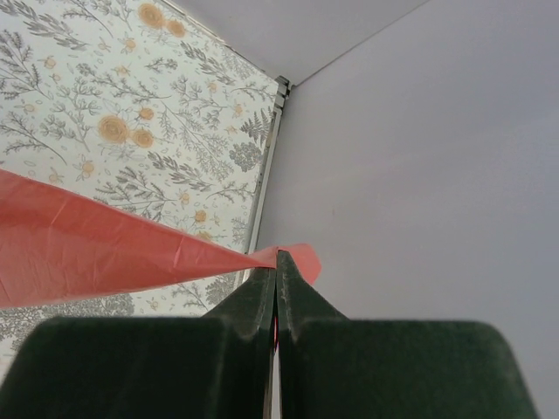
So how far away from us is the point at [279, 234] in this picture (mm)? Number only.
590
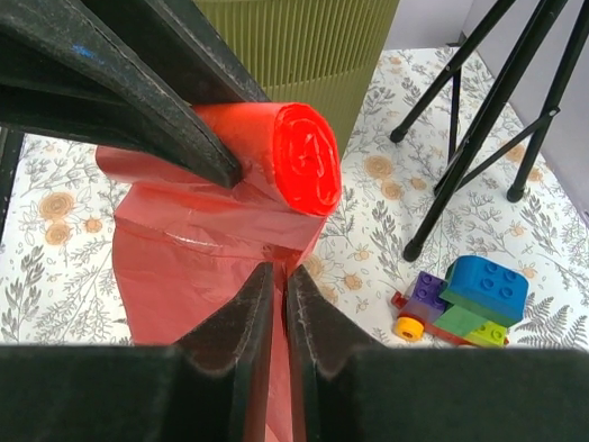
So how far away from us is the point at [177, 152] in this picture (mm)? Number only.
119
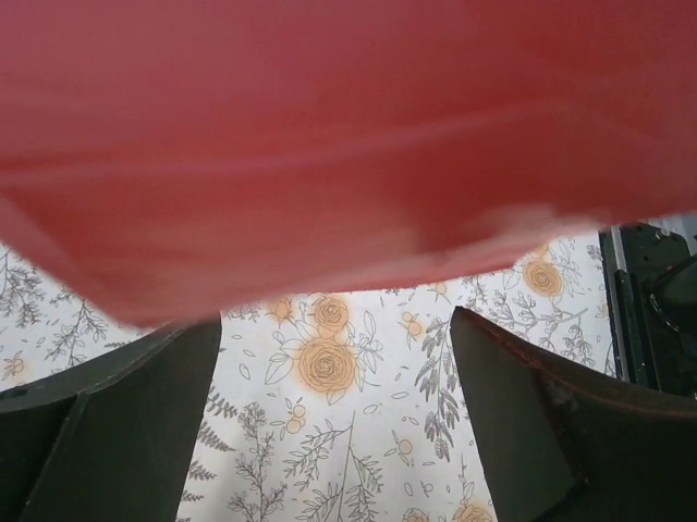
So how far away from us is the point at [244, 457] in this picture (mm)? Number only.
266
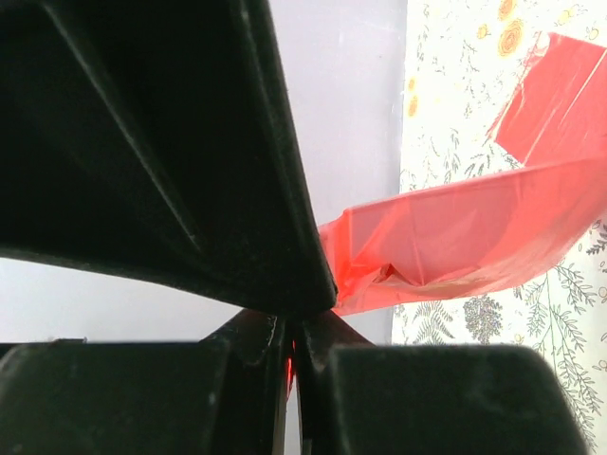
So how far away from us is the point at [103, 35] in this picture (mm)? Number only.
49
